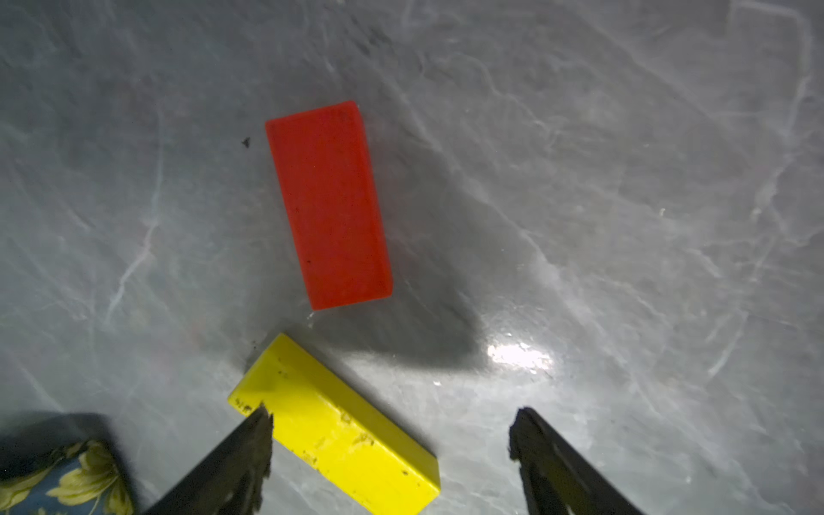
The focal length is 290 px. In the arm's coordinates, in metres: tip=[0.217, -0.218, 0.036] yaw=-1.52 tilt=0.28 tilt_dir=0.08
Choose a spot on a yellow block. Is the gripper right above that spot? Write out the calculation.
Yellow block: at (330, 426)
Spot straight below the gripper: (399, 374)
Gap right in the picture ≈ -0.027 m
Gap up in the picture ≈ -0.012 m
Picture right, in the arm's axes = (cos(yaw), sin(yaw)) = (cos(-1.52), sin(-1.52)) = (0.051, -0.999)
Picture up, in the arm's axes = (-sin(yaw), cos(yaw)) = (0.999, 0.051)
Move = gap right · picture right + gap up · picture up = -0.027 · (0.051, -0.999) + (-0.012) · (0.999, 0.051) = (-0.013, 0.026) m
Goal = tip + move = (0.217, -0.218) + (-0.013, 0.026) = (0.204, -0.192) m
Distance to move = √((-0.013)² + 0.026²) = 0.029 m
Lined up (within 0.02 m)? 0.029 ≥ 0.02, so no
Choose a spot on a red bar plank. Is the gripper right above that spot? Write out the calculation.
Red bar plank: at (316, 140)
Spot straight below the gripper: (399, 374)
Gap right in the picture ≈ -0.025 m
Gap up in the picture ≈ 0.084 m
Picture right, in the arm's axes = (cos(yaw), sin(yaw)) = (cos(-1.52), sin(-1.52)) = (0.051, -0.999)
Picture up, in the arm's axes = (-sin(yaw), cos(yaw)) = (0.999, 0.051)
Move = gap right · picture right + gap up · picture up = -0.025 · (0.051, -0.999) + 0.084 · (0.999, 0.051) = (0.083, 0.029) m
Goal = tip + move = (0.217, -0.218) + (0.083, 0.029) = (0.300, -0.189) m
Distance to move = √(0.083² + 0.029²) = 0.088 m
Lined up (within 0.02 m)? 0.088 ≥ 0.02, so no
